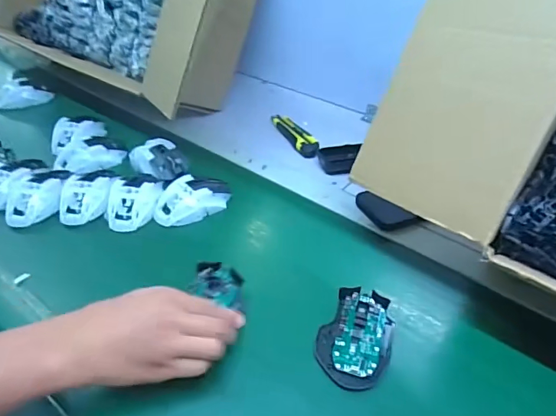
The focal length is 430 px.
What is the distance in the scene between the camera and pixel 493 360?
43.7cm

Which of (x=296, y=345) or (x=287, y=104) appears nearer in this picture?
(x=296, y=345)

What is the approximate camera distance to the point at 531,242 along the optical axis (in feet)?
1.31

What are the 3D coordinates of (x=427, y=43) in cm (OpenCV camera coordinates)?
(16.4, -18.1, 46.8)

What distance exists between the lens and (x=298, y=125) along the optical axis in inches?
31.34

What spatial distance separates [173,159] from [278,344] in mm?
351

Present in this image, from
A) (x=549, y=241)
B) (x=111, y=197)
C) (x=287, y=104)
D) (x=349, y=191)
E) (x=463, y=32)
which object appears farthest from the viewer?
(x=287, y=104)

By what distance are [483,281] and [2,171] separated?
0.66 meters

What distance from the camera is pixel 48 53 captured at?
84.2 cm

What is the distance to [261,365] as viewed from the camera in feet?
1.43

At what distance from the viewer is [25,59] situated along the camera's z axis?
1010 mm

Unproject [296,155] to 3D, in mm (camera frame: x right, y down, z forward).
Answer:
(30, -89, 717)

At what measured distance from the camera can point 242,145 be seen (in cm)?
73.5

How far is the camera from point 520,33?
16.20 inches

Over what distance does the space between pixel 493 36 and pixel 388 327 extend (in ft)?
1.05

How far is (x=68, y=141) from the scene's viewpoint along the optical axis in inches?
28.03

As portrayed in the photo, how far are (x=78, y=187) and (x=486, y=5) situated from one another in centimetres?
54.2

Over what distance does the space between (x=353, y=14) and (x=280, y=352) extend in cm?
71.3

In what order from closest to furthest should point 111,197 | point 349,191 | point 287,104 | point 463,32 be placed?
1. point 463,32
2. point 111,197
3. point 349,191
4. point 287,104

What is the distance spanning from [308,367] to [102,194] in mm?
364

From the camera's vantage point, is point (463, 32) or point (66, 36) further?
point (66, 36)

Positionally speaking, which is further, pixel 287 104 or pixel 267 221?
pixel 287 104

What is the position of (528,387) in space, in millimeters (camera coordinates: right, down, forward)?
(241, 173, 410)
